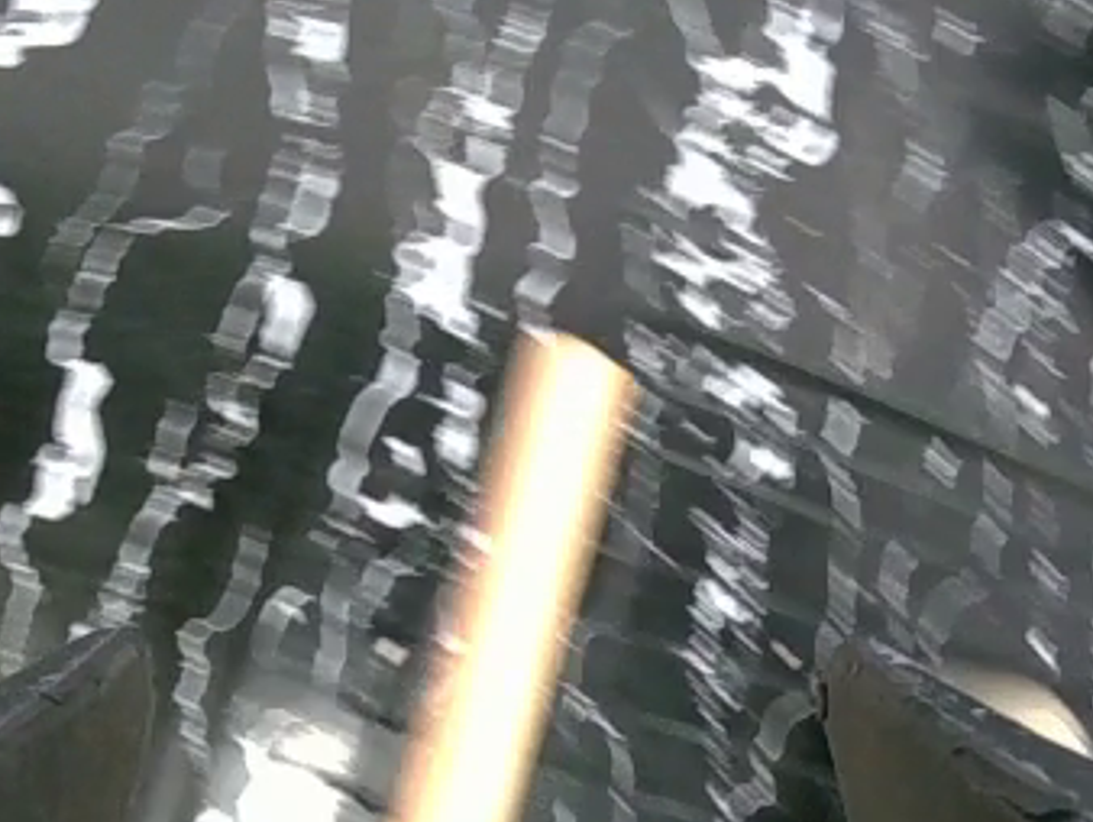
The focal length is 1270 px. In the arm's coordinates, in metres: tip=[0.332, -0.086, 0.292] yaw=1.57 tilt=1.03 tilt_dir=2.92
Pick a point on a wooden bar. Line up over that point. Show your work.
Wooden bar: pixel (557, 438)
Spot straight below the gripper: (211, 657)
Offset right in the picture ≈ 0.043 m
Offset up in the picture ≈ 0.043 m
Picture right, in the arm's axes = (cos(yaw), sin(yaw)) = (cos(1.57), sin(1.57)) = (0.001, 1.000)
Picture up, in the arm's axes = (-sin(yaw), cos(yaw)) = (-1.000, 0.001)
Move = offset right · picture right + offset up · picture up = 0.043 · (0.001, 1.000) + 0.043 · (-1.000, 0.001) = (-0.043, 0.043) m
New position = tip + move = (0.332, -0.086) + (-0.043, 0.043) = (0.289, -0.043) m
Distance to move = √((-0.043)² + 0.043²) = 0.061 m
Lined up before the move (within 0.02 m)? 0.061 ≥ 0.02, so no
